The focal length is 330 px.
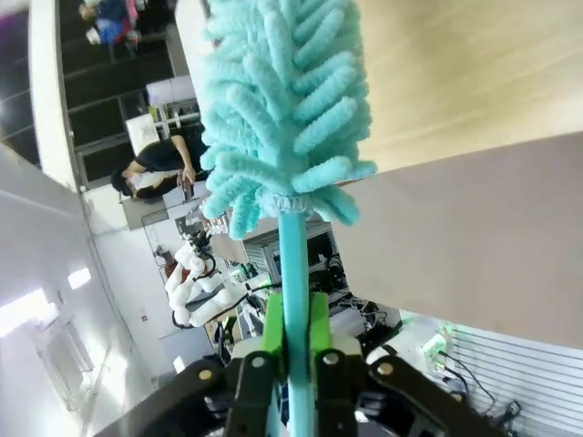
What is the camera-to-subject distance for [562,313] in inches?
17.52

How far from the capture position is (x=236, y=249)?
2383 millimetres

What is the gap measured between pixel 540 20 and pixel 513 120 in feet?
0.425

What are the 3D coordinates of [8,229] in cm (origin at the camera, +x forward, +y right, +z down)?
(220.8, -258.3, 4.0)

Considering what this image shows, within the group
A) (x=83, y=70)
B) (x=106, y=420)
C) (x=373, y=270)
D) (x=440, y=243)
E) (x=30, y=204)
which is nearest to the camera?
(x=440, y=243)

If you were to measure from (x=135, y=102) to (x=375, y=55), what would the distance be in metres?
7.119

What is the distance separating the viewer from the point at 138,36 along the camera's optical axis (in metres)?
4.958

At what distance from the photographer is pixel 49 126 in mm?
4807

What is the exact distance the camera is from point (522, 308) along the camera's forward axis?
531 mm

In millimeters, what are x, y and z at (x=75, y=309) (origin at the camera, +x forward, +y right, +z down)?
(3376, -2686, 1049)

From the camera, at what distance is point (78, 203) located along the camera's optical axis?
5.633 metres

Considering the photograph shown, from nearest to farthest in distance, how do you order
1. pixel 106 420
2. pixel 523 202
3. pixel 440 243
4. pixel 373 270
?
pixel 523 202, pixel 440 243, pixel 373 270, pixel 106 420

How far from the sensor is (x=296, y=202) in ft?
0.387

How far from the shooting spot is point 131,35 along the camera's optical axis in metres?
4.867

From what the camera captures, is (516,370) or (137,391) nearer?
(516,370)

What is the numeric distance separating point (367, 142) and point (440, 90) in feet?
0.632

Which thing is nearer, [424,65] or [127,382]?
[424,65]

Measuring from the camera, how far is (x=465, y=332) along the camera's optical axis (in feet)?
2.820

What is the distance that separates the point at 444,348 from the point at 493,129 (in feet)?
2.661

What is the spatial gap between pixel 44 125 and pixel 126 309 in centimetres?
397.1

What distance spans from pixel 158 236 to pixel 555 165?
660.3cm

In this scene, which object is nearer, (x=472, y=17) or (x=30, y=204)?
(x=472, y=17)

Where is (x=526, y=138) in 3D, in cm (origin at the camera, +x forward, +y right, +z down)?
(30.8, 27.6, -10.2)
